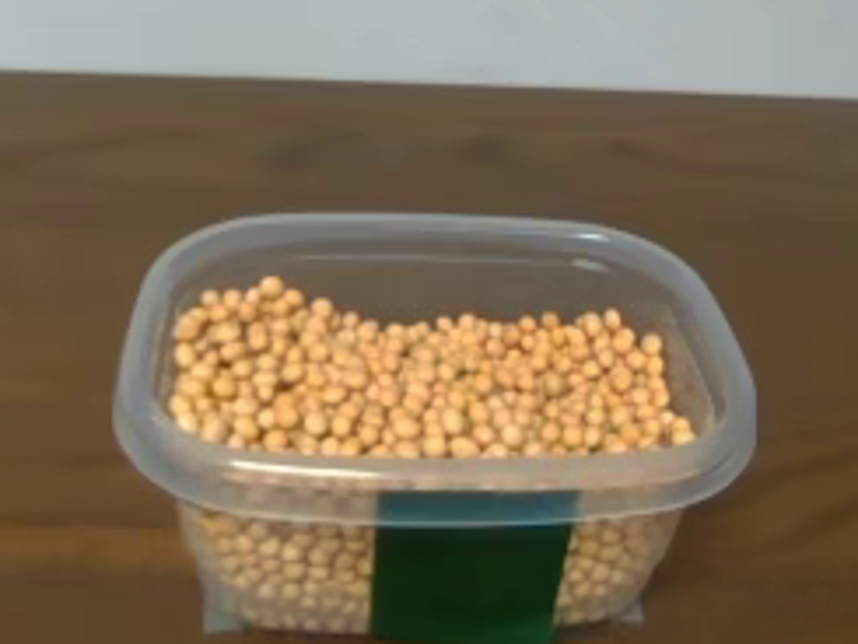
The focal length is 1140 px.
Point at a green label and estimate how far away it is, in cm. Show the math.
Location: (464, 579)
Edges: (378, 560), (559, 578)
Apparent span = sqrt((559 - 378)^2 + (578 - 560)^2) = 182 px
Actual span ≈ 4.5 cm
Distance from the camera = focal length * actual span / apparent span = 1140 * 4.5 / 182 = 28.2 cm
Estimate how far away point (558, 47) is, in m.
0.620
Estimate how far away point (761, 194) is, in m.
0.542
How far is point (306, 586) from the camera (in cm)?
28.1
